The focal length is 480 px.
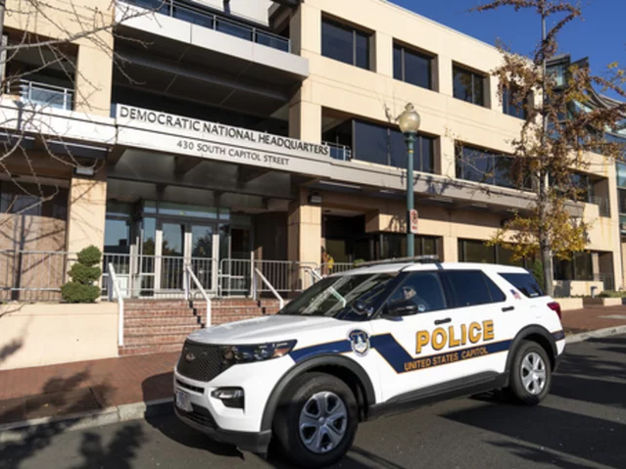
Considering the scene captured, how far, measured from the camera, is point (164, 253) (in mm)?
13862

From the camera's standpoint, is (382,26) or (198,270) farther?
(382,26)

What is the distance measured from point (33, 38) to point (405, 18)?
39.1 feet

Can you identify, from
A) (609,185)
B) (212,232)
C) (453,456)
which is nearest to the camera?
(453,456)

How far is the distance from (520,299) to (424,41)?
1394 centimetres

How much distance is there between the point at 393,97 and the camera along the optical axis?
16223 millimetres

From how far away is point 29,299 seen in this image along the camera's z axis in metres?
10.8

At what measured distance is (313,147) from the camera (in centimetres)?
1319

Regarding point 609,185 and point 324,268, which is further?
point 609,185

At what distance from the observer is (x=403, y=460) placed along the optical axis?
4.23 metres

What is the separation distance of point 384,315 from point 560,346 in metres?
2.99

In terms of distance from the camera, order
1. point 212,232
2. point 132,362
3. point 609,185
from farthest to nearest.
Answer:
point 609,185, point 212,232, point 132,362

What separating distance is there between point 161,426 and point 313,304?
7.46 feet

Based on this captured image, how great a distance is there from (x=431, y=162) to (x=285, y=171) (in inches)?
272

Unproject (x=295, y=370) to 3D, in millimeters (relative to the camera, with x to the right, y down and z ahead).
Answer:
(-152, 1164, 4064)

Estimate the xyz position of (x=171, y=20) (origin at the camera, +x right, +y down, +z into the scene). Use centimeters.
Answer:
(-359, -545, 1203)

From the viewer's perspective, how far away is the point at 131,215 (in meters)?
14.1

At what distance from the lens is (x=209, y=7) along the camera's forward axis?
14189mm

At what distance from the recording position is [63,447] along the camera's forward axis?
488cm

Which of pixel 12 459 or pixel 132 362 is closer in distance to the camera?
pixel 12 459

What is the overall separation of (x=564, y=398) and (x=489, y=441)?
225cm

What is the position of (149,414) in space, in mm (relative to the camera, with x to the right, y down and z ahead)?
(-2035, 2241, 5879)

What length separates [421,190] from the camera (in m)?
15.6
